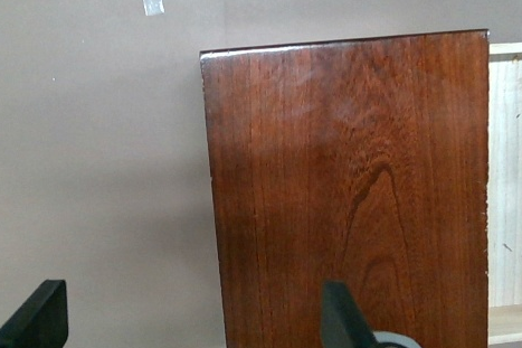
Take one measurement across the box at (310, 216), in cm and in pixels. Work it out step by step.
True size ≈ 25.4 cm
Edge pixels: (215, 224), (487, 203)
Size in the image = √((487 − 215)² + (224 − 203)²) = 273 px
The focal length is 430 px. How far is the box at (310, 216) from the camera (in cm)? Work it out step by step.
Distance from the camera = focal length × true size / size in the image = 430 × 25.4 / 273 = 40.0 cm
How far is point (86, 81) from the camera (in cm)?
58.0
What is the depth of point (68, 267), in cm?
61.4
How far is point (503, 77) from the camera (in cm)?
47.8
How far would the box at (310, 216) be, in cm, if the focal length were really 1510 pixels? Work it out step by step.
Distance from the camera = focal length × true size / size in the image = 1510 × 25.4 / 273 = 140.5 cm
